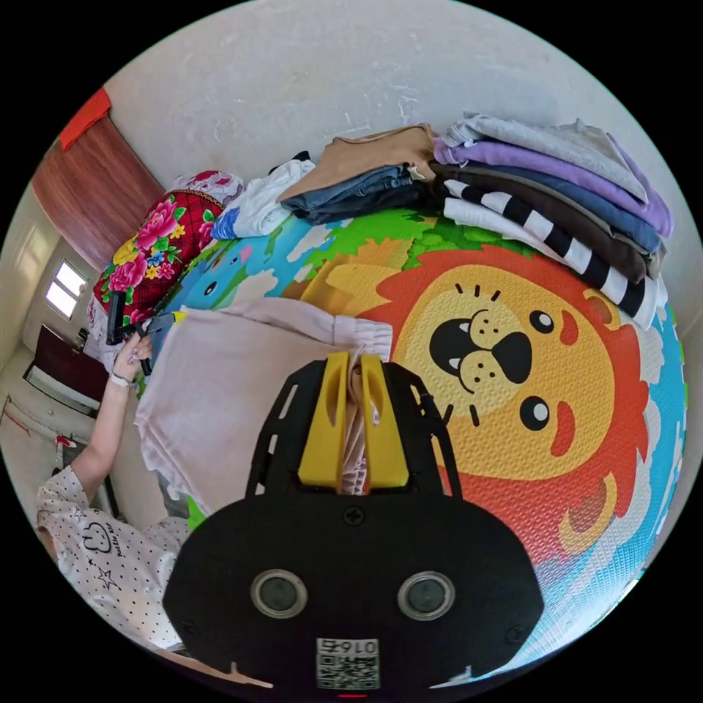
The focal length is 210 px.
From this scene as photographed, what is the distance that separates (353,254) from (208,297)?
0.36 meters

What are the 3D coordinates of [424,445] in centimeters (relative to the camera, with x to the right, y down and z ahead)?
(2.5, 3.2, 6.8)

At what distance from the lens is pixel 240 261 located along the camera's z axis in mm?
431

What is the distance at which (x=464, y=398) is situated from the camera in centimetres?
15.9

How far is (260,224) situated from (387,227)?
326 millimetres

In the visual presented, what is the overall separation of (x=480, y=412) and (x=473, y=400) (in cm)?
1.2

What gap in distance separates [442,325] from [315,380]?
15.4 cm

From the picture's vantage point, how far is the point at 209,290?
425 mm

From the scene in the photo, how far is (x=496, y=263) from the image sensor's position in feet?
0.69

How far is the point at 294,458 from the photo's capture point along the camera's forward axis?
6.3cm

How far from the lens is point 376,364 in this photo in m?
0.11

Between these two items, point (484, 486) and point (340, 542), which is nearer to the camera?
point (340, 542)

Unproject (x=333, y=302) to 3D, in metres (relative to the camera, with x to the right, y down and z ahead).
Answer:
(-0.027, -0.071, 0.258)

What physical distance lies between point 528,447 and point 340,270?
304 mm

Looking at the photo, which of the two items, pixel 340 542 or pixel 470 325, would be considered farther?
pixel 470 325

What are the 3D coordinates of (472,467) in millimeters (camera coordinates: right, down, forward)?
(93, 86, 132)

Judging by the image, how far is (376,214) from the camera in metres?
0.34

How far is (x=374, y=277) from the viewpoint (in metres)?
0.26

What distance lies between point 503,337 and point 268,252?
1.506ft

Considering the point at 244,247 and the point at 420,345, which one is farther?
the point at 244,247

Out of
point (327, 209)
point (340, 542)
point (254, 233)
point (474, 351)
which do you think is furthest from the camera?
point (254, 233)

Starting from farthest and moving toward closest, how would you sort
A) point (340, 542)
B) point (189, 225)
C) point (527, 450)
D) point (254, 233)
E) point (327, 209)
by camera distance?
point (189, 225) > point (254, 233) > point (327, 209) > point (527, 450) > point (340, 542)

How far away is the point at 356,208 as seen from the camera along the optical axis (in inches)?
13.16
